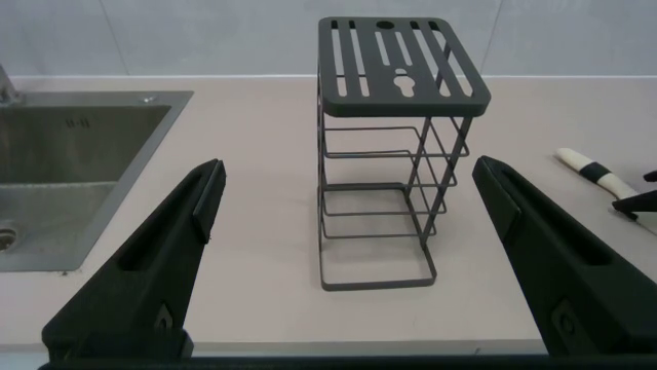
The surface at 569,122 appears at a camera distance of 23.1 in.
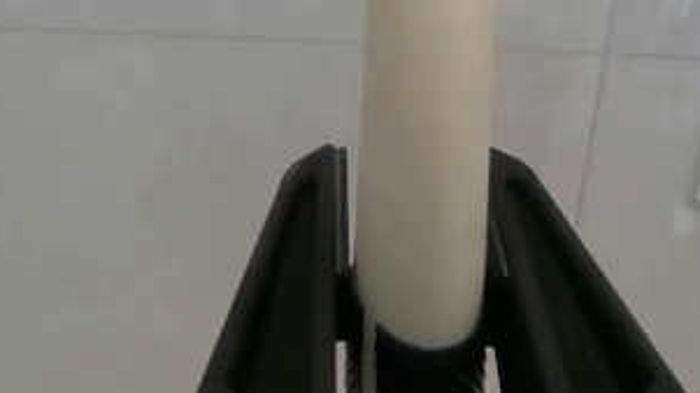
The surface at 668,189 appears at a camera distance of 25.5 in.
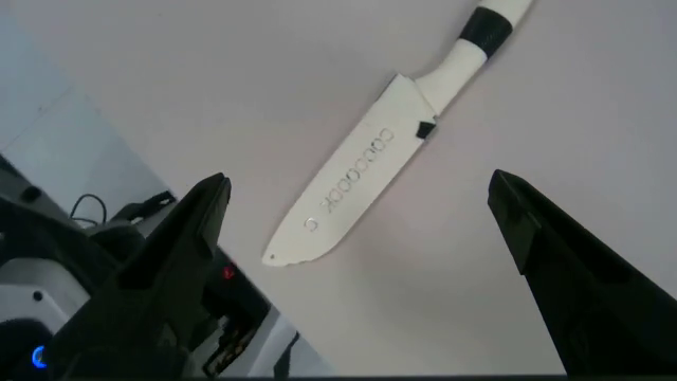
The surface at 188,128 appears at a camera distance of 9.0 in.
